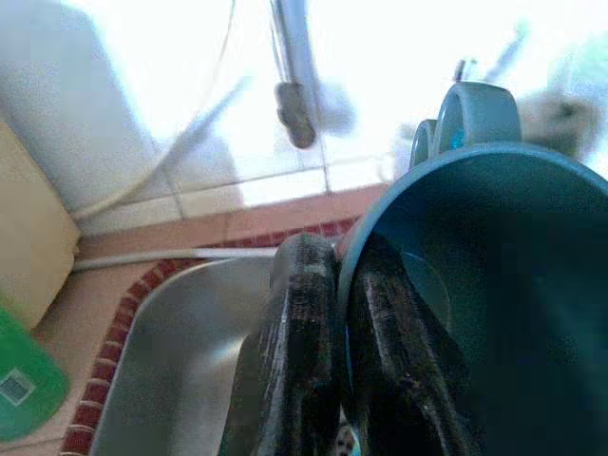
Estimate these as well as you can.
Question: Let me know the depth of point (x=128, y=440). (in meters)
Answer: 0.300

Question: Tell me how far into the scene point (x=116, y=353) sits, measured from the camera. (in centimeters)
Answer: 33.7

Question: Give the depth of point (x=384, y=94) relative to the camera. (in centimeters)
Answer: 41.9

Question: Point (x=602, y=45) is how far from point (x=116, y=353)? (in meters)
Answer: 0.532

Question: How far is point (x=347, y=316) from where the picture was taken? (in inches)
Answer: 2.6

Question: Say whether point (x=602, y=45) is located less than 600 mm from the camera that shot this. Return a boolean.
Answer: true

